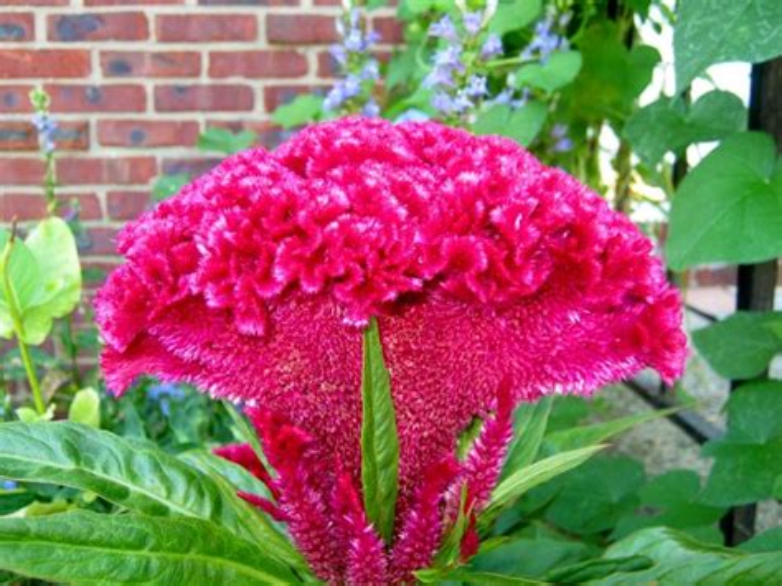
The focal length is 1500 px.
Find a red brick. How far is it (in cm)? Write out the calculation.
Location: (147, 134)
Edge pixels: (98, 132), (197, 134)
Size in the image = sqrt((197 - 98)^2 + (134 - 132)^2) = 99 px
True size ≈ 19.5 cm
Depth = focal length * true size / size in the image = 1500 * 19.5 / 99 = 295.5 cm
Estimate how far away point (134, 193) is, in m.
3.003
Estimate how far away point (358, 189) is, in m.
1.111
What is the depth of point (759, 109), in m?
1.693
